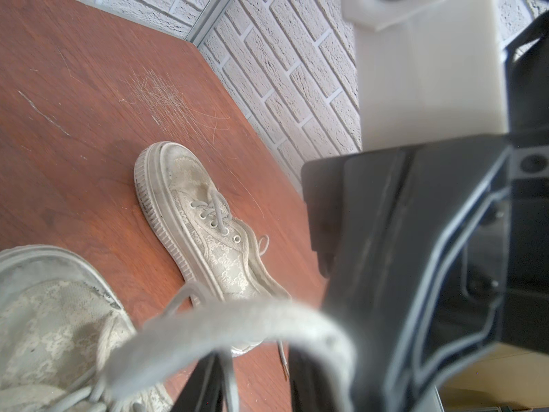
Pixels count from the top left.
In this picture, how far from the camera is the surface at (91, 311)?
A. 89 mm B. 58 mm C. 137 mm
C
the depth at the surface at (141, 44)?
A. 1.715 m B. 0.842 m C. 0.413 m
C
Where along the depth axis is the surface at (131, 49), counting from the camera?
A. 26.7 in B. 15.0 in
B
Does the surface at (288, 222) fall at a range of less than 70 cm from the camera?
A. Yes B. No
A
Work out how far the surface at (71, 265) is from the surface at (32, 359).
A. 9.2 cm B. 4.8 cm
B
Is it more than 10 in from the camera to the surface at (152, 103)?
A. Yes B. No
A
